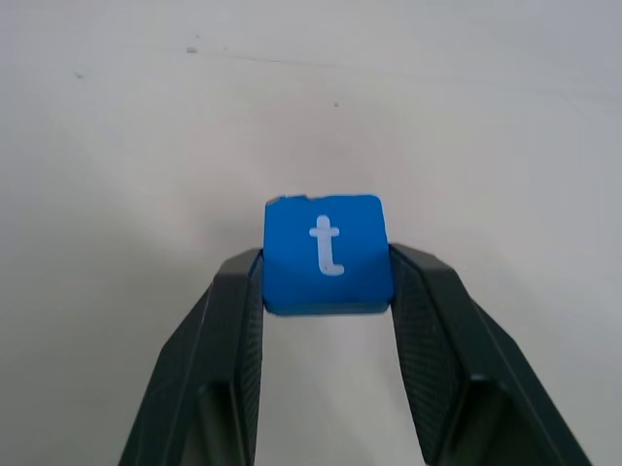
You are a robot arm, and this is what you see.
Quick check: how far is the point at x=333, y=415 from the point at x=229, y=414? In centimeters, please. 5.0 centimeters
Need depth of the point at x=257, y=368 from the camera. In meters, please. 0.074 meters
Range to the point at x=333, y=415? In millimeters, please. 102 millimeters
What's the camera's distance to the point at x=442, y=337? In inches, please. 2.5 inches
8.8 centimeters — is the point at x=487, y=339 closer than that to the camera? yes
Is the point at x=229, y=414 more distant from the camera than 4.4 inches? no
